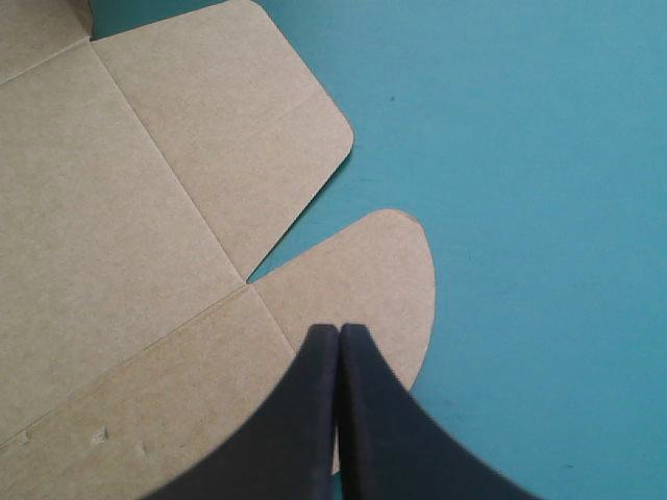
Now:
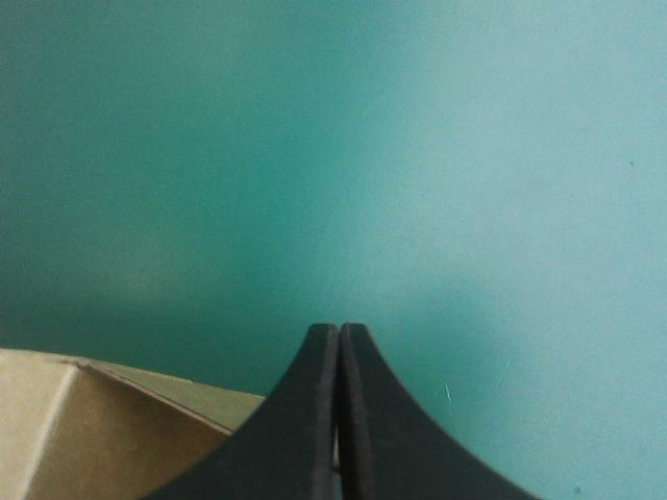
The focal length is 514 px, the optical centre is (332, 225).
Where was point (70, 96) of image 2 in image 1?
out of view
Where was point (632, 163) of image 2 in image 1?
out of view
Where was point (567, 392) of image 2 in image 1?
[377, 30]
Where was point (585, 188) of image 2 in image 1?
out of view
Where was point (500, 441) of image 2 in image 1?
[330, 73]
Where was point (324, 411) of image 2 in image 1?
on the gripper
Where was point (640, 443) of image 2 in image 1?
[435, 55]
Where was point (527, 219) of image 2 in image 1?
out of view
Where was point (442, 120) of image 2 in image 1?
out of view
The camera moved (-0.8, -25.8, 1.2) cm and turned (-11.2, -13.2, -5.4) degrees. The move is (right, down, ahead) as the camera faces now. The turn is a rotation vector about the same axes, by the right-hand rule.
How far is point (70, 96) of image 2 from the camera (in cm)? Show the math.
Match in image 1: out of view, so can't triangulate
Depth: about 35.4 cm
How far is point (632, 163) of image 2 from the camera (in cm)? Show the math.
Match in image 1: out of view, so can't triangulate
Depth: about 27.2 cm
